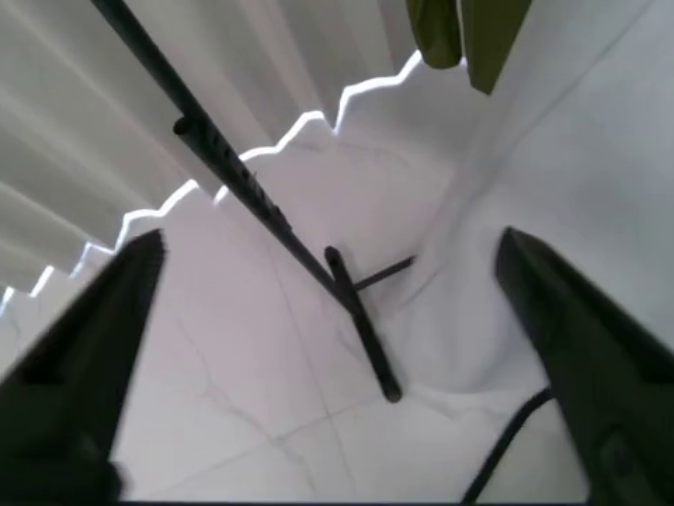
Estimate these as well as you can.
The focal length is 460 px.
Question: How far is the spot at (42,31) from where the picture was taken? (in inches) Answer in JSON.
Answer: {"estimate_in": 33.5}

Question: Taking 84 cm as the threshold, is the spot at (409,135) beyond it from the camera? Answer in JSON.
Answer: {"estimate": true}

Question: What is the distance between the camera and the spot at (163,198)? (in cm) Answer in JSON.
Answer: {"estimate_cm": 141.2}

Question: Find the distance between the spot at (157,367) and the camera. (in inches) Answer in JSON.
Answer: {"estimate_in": 47.5}

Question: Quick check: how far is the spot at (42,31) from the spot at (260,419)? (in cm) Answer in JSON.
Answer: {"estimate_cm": 96.5}

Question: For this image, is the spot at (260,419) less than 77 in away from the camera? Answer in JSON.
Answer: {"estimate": true}

